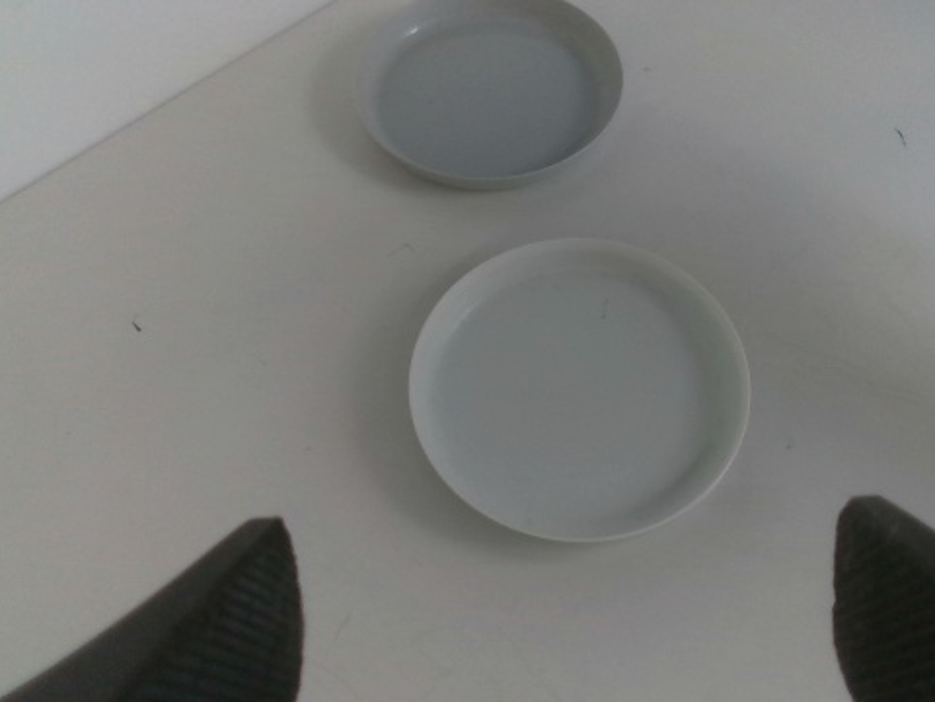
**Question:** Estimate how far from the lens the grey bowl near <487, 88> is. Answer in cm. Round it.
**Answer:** around 67 cm

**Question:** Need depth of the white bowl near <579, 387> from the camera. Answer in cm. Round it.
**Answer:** around 51 cm

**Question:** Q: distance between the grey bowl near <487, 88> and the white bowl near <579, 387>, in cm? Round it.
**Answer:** around 28 cm

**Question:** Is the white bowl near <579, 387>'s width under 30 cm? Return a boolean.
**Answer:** true

